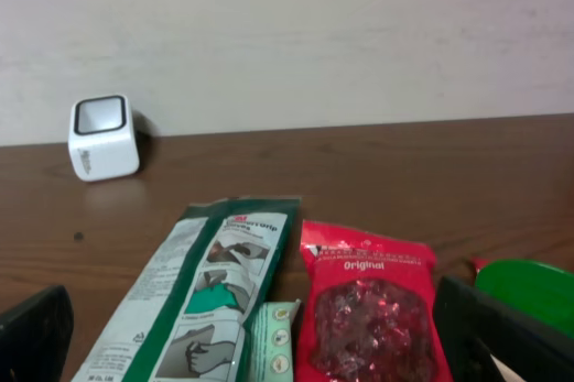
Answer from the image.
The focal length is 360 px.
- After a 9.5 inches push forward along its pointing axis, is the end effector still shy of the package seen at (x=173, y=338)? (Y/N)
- N
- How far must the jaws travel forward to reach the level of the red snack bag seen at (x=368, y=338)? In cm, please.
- 9.9 centimeters
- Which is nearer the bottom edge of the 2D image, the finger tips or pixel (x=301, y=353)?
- pixel (x=301, y=353)
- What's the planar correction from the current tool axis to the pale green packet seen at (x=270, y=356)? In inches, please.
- 0.6 inches right and 5.0 inches down
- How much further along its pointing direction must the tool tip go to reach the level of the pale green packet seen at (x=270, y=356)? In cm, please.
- 9.2 centimeters
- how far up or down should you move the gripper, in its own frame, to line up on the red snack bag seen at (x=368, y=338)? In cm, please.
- 12.0 centimeters down
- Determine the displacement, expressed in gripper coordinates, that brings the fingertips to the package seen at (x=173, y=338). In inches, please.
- 2.0 inches left, 4.9 inches down and 4.1 inches forward
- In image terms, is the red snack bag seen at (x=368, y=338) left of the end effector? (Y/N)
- N
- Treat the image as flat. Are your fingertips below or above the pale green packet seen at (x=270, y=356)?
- above
